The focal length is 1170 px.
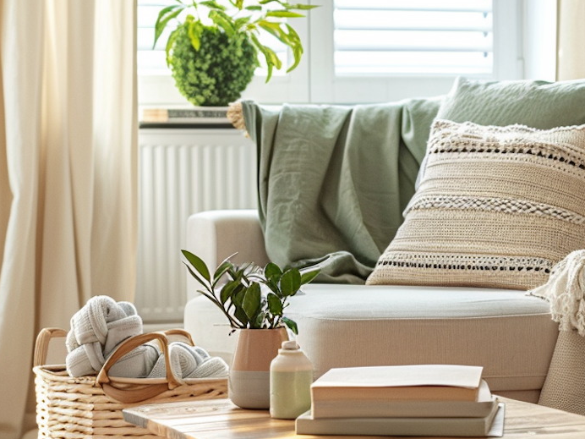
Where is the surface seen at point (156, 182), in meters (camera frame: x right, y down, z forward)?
(-0.39, -0.11, 3.35)

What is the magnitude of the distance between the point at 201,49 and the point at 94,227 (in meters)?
0.59

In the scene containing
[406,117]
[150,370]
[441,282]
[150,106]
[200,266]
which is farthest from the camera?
[150,106]

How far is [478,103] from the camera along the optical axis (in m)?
2.79

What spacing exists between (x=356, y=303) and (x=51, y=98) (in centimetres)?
129

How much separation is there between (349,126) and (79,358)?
111 cm

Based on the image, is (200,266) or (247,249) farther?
(247,249)

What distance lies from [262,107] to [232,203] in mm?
490

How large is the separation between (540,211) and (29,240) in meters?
1.30

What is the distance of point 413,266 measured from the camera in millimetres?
2522

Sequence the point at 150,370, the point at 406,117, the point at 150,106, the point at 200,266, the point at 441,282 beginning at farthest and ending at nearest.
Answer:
the point at 150,106, the point at 406,117, the point at 441,282, the point at 150,370, the point at 200,266

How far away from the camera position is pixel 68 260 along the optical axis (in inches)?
118

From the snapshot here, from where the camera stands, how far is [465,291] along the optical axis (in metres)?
2.37

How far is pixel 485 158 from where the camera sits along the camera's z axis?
8.37 ft

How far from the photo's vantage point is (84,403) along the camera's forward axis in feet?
6.82

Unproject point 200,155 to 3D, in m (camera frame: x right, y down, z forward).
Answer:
(-0.26, -0.19, 3.38)

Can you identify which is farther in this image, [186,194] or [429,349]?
[186,194]

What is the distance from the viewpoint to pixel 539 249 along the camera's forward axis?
242 cm

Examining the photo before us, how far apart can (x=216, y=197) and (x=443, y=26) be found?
3.21 ft

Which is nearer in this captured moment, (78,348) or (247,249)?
(78,348)

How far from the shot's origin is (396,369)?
1437 millimetres

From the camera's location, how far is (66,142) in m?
3.03

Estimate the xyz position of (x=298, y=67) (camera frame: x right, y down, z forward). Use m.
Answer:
(0.02, -0.48, 3.69)
